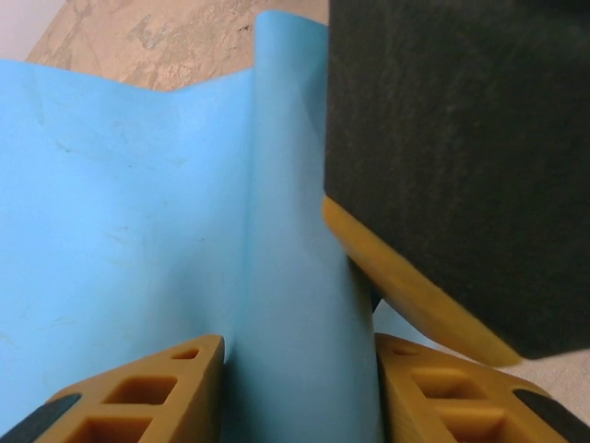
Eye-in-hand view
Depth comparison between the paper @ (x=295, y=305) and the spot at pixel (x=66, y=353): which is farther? the spot at pixel (x=66, y=353)
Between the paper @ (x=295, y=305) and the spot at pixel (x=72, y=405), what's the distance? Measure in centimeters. about 4.3 cm
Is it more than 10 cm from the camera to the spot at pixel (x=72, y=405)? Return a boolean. false
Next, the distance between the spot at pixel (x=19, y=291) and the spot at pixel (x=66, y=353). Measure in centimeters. about 2.7 cm
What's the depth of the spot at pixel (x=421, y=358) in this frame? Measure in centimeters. about 7.6 cm
